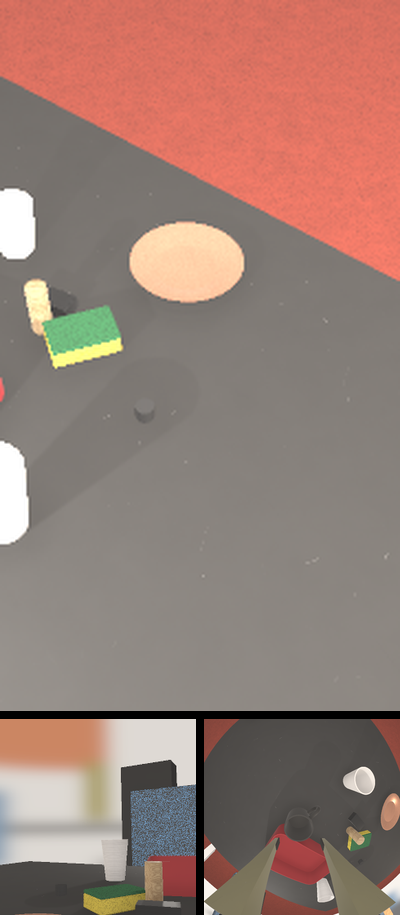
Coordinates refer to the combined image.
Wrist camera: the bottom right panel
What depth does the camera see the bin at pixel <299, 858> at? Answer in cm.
The bin at pixel <299, 858> lies at roughly 34.5 cm from the camera.
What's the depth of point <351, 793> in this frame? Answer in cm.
The distance from the camera to point <351, 793> is 27.8 cm.
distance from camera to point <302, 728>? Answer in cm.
From the viewpoint of this photo, point <302, 728> is 20.7 cm away.
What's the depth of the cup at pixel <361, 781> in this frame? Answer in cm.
Looking through the camera, the cup at pixel <361, 781> is about 23.4 cm away.
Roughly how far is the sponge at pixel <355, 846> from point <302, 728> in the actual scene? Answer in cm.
The straight-line distance between the sponge at pixel <355, 846> and point <302, 728> is 44.8 cm.
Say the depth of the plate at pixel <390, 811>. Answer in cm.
From the lens, the plate at pixel <390, 811> is about 30.0 cm away.
